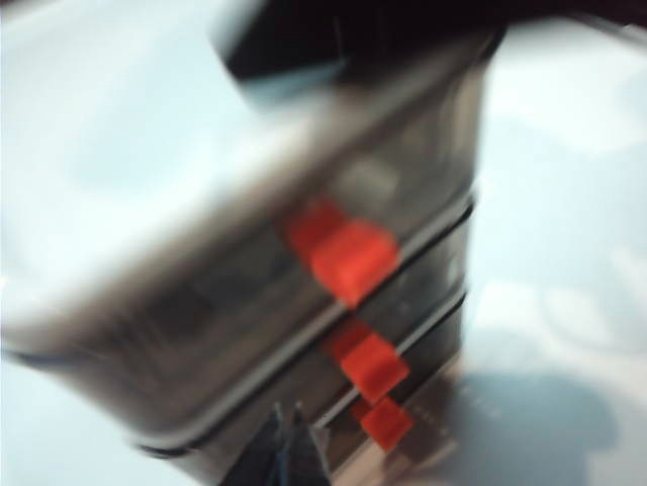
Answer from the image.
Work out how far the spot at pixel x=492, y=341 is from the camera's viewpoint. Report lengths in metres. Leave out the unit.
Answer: 0.235
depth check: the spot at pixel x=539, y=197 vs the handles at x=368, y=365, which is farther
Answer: spot at pixel x=539, y=197
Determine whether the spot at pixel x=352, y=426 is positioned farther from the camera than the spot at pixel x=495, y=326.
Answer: No
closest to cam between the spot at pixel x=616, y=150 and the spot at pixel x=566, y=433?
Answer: spot at pixel x=566, y=433
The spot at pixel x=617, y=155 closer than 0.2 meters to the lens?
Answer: No
